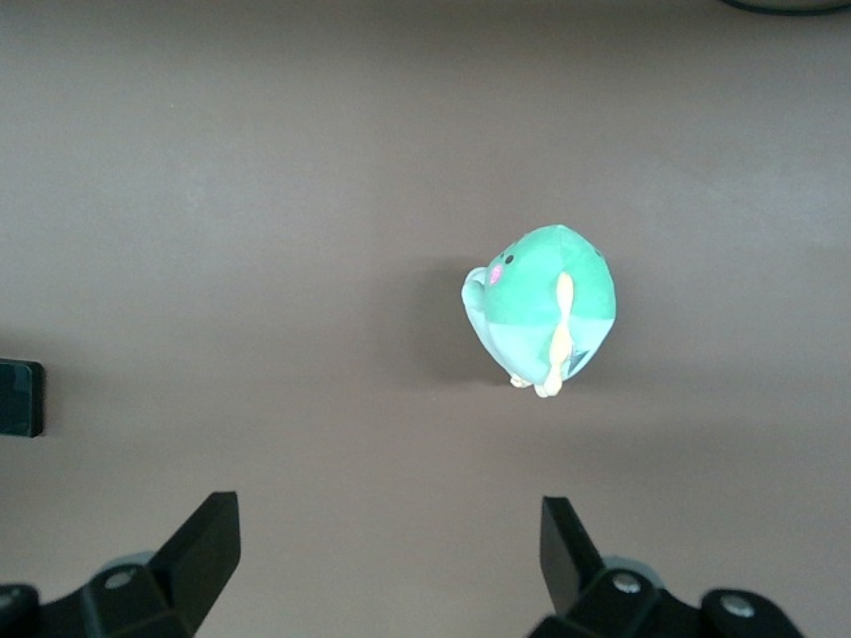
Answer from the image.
Distance from the fingertips to the plush near column 541, row 306: 24.9 cm.
